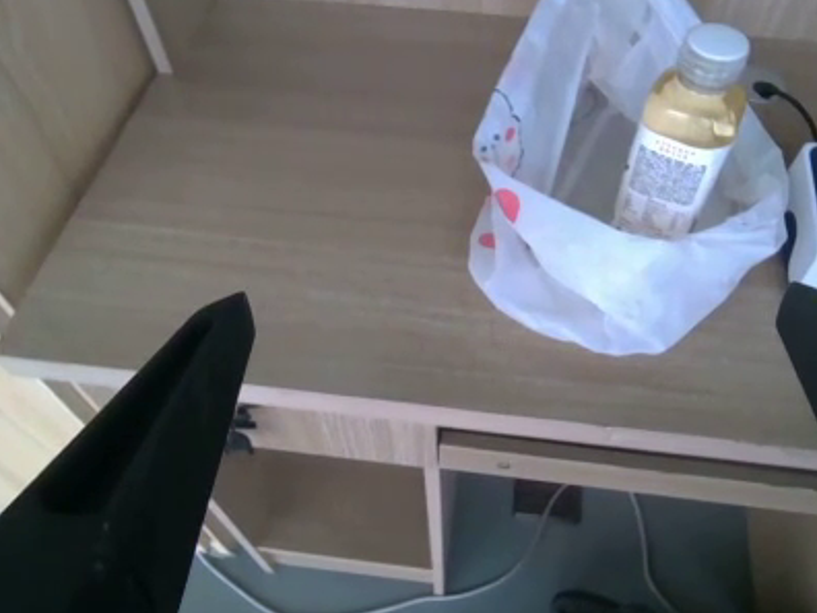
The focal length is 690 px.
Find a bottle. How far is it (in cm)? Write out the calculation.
Pixel: (694, 108)
Edge pixels: (643, 115), (729, 149)
Apparent span = √((729 − 643)² + (149 − 115)²) = 92 px
True span ≈ 5.7 cm
Depth = focal length × true span / apparent span = 690 × 5.7 / 92 = 42.8 cm
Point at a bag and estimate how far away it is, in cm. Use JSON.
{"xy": [611, 289], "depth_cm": 43.2}
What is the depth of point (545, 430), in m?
0.459
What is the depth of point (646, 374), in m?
0.475
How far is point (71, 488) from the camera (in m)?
0.084
